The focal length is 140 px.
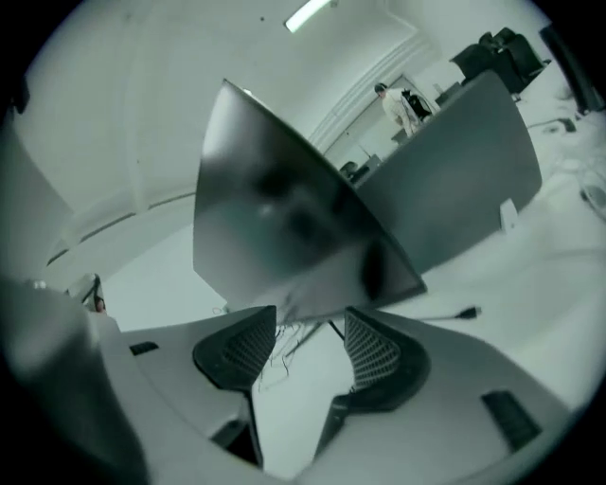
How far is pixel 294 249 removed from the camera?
0.194 meters

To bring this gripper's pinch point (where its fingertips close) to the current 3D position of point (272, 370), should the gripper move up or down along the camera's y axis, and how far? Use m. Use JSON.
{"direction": "down", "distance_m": 0.451}

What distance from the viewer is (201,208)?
9.24 inches

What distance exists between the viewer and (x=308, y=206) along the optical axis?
15.0 cm

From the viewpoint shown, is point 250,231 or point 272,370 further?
point 272,370

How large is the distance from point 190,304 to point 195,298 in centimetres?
11.6

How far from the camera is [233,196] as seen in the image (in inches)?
7.22

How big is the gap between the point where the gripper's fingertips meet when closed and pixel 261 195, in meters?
0.130

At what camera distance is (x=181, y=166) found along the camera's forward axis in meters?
2.017

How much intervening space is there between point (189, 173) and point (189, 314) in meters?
2.695

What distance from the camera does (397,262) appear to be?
144 millimetres

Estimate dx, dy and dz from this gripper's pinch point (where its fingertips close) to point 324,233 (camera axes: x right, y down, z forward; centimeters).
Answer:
(2.8, -6.1, 5.5)

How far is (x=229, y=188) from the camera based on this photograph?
17.8cm

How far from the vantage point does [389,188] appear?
0.693ft

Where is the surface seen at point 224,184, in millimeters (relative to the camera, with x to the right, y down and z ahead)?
(-113, -79, 178)

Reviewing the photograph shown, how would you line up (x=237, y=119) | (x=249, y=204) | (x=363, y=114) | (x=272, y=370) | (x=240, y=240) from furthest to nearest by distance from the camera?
(x=363, y=114) > (x=272, y=370) > (x=240, y=240) > (x=249, y=204) > (x=237, y=119)

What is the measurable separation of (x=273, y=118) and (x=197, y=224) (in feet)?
0.899

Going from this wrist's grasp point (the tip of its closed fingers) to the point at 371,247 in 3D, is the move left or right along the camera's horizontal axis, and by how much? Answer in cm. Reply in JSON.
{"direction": "right", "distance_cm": 7.9}

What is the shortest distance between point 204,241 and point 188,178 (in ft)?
11.102

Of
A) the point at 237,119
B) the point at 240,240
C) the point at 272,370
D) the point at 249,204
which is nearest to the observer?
the point at 237,119

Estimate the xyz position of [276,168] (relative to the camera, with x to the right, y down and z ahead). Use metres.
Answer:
(-0.030, -0.075, 0.138)

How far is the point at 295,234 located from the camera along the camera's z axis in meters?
0.179

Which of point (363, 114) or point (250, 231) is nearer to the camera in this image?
point (250, 231)

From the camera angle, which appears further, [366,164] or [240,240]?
[366,164]

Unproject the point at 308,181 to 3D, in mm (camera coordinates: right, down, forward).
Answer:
(3, -58, 135)

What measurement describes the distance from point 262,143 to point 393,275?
209 millimetres

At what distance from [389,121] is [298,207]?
3.354 meters
